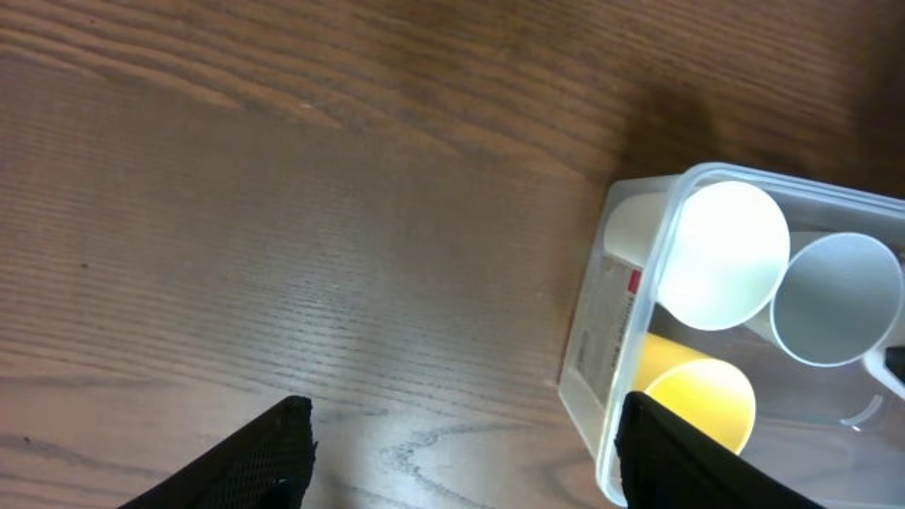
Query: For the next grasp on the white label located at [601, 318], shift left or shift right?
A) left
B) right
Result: B
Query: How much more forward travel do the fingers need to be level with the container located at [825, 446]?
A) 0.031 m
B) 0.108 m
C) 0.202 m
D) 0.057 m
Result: C
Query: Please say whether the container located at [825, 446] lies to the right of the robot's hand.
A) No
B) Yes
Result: B
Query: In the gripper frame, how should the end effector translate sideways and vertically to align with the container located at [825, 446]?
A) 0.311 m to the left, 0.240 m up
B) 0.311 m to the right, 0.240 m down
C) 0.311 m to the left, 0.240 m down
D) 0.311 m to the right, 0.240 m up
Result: B
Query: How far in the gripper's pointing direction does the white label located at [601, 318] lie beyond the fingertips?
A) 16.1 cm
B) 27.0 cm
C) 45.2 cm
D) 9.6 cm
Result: A
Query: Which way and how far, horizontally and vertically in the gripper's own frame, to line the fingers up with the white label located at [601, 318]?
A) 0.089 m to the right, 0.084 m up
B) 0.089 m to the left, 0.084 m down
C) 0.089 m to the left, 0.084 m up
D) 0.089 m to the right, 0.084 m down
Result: D
